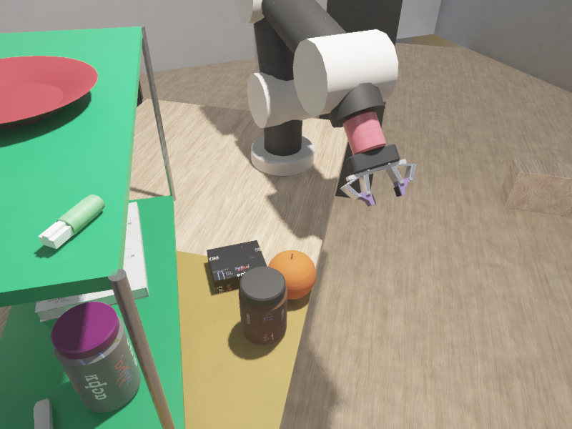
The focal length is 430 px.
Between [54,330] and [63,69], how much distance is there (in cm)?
27.9

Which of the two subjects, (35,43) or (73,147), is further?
(35,43)

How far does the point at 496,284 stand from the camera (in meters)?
1.839

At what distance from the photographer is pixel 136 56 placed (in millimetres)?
543

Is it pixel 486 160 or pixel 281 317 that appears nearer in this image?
pixel 281 317

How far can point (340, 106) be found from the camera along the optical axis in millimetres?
607

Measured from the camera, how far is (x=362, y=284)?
1829mm

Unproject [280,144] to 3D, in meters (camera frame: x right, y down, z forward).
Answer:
(-0.011, -0.146, 0.899)

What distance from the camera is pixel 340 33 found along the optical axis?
24.98 inches

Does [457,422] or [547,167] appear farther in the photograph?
[547,167]

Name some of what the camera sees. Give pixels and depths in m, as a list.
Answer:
- jar (96, 356): 0.442 m
- plug (72, 222): 0.271 m
- box (233, 264): 0.670 m

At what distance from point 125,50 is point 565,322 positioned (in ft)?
6.064

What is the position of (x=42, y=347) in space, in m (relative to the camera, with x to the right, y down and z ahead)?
(-0.324, 0.177, 0.570)

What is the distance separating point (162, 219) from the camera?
0.780 meters

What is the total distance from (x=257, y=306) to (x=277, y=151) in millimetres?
447

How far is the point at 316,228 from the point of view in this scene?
0.786m

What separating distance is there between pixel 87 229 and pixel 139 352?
9.0cm

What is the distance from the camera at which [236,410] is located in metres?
0.520
